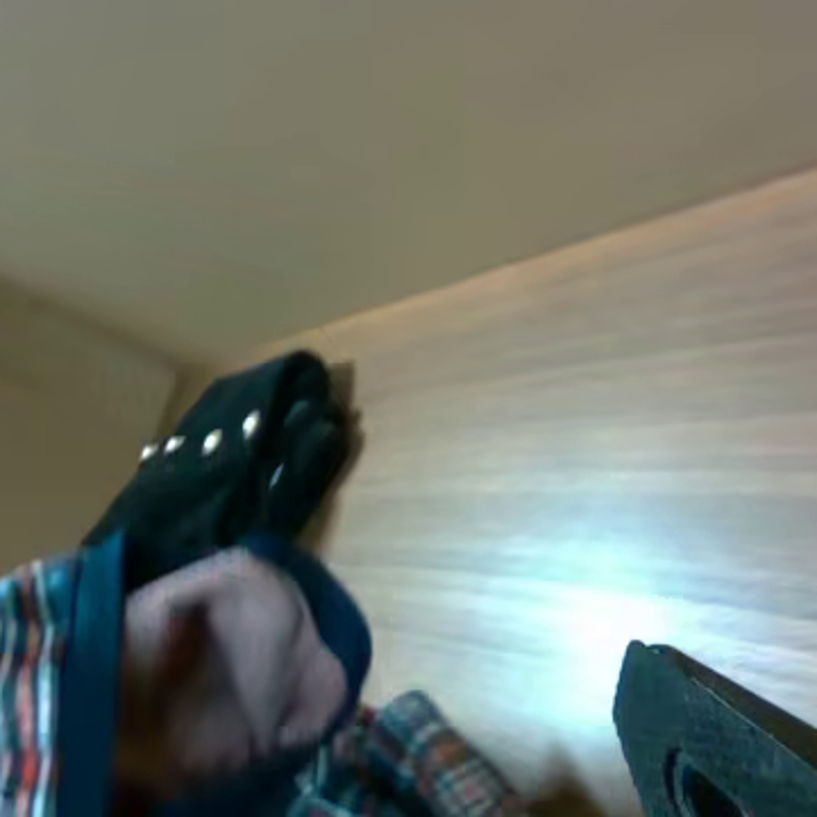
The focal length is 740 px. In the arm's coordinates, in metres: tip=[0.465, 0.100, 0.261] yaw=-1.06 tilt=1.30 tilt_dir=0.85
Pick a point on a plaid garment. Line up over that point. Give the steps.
Plaid garment: at (398, 768)
Going straight down, the gripper lands: right of the image
Gap right in the image ≈ -0.180 m
Gap up in the image ≈ 0.059 m
Image right, in the arm's axes = (cos(yaw), sin(yaw)) = (cos(-1.06), sin(-1.06)) = (0.489, -0.872)
Image up, in the arm's axes = (-sin(yaw), cos(yaw)) = (0.872, 0.489)
Move = gap right × image right + gap up × image up = -0.180 × (0.489, -0.872) + 0.059 × (0.872, 0.489) = (-0.037, 0.186) m
Target = tip + move = (0.465, 0.100) + (-0.037, 0.186) = (0.428, 0.286) m
Distance to move = √((-0.037)² + 0.186²) = 0.190 m
Lined up to begin with (within 0.02 m)? 0.190 ≥ 0.02, so no
